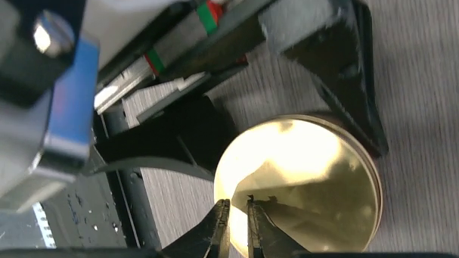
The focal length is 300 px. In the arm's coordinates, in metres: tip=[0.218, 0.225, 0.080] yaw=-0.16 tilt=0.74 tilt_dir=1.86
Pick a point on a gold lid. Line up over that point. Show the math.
Gold lid: pixel (299, 163)
Where the gripper would land: (239, 207)
Gap right in the picture: about 0.029 m
Gap up in the picture: about 0.025 m
Picture right, in the arm's axes = (cos(yaw), sin(yaw)) = (cos(-0.16), sin(-0.16)) = (0.987, -0.159)
Picture up, in the arm's axes = (-sin(yaw), cos(yaw)) = (0.159, 0.987)
Move = gap right * picture right + gap up * picture up = 0.029 * (0.987, -0.159) + 0.025 * (0.159, 0.987) = (0.033, 0.020) m
New position = tip + move = (0.218, 0.225) + (0.033, 0.020) = (0.251, 0.245) m
Distance to move = sqrt(0.033^2 + 0.020^2) = 0.039 m
Lined up already (within 0.02 m)? 0.039 >= 0.02, so no
